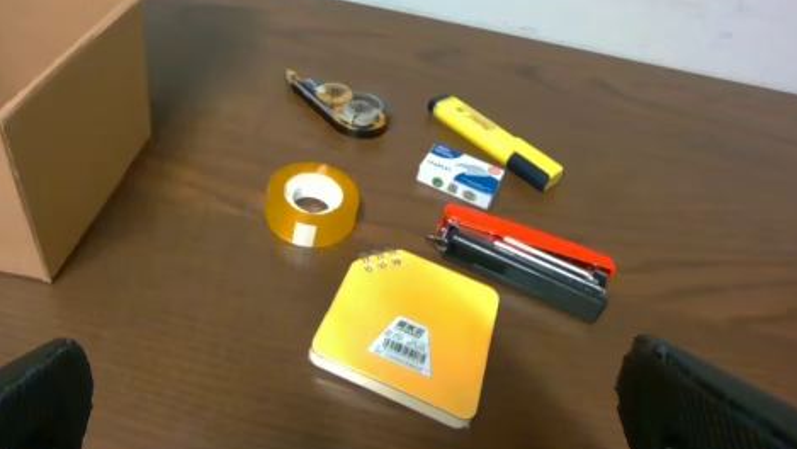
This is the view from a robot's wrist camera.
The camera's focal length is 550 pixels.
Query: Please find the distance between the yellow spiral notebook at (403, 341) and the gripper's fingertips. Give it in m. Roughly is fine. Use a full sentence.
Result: The yellow spiral notebook at (403, 341) sits 0.18 metres from the gripper's fingertips.
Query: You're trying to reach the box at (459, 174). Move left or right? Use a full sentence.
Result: To reach the box at (459, 174), the hand has to go right.
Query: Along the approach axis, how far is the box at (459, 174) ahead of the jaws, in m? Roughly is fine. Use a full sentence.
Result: Depth-wise, along the approach, the box at (459, 174) lies in front of the fingers by 0.26 metres.
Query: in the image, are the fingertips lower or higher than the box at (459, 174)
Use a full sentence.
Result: In the image, the fingertips appear lower than the box at (459, 174).
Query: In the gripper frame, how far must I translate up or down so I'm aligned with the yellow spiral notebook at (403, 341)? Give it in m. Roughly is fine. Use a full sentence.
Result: The TCP, moving up or down in the tool frame to center on the yellow spiral notebook at (403, 341), needs to go 0.11 metres down.
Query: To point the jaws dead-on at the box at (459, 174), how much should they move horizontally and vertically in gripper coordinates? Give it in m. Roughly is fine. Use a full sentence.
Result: In the gripper's own frame, pointing the fingers straight at the box at (459, 174) calls for a shift of 0.07 metres right and 0.08 metres down.
